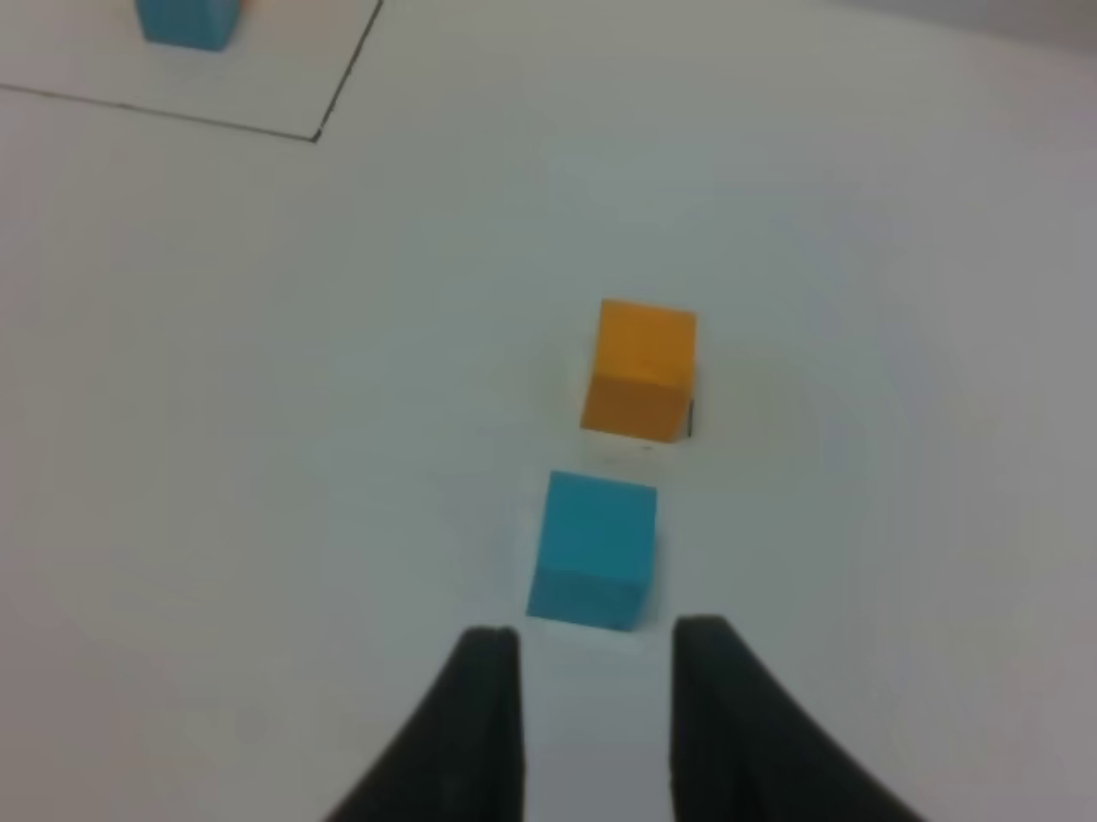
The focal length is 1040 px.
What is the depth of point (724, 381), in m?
0.460
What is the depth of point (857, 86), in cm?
60.5
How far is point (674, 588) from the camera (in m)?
0.395
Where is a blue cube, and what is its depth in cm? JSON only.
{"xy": [595, 548], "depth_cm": 36.1}
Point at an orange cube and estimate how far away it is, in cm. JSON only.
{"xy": [643, 367], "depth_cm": 41.0}
